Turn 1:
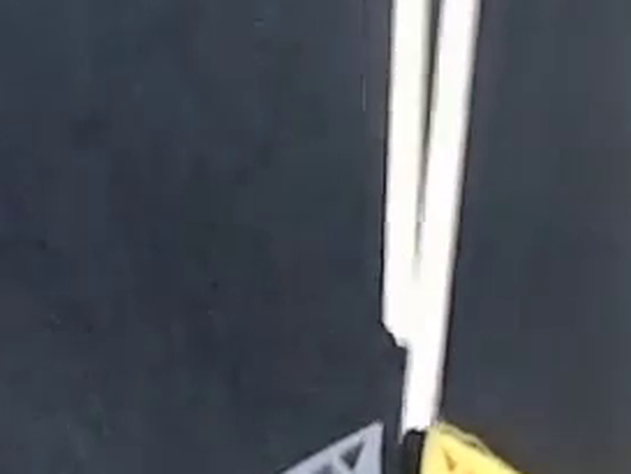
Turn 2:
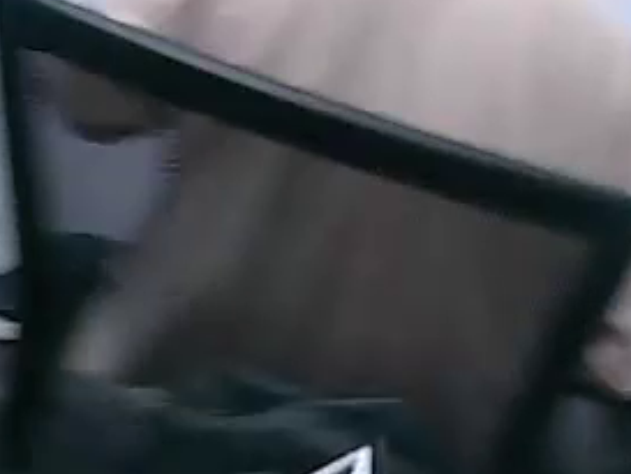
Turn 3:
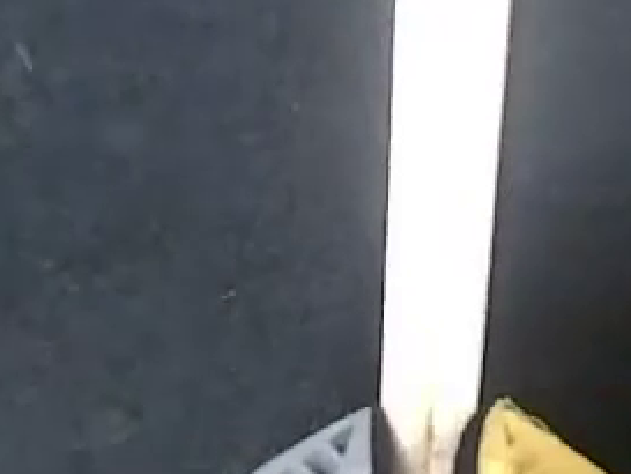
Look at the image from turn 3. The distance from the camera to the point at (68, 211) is 123 mm.
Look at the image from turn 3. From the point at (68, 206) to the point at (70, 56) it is 17 mm.
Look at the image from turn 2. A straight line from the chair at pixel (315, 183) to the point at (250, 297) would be 106 mm long.
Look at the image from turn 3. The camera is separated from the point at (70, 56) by 119 mm.
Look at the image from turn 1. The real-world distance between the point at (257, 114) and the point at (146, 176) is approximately 35 mm.
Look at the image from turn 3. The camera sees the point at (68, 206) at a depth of 123 mm.
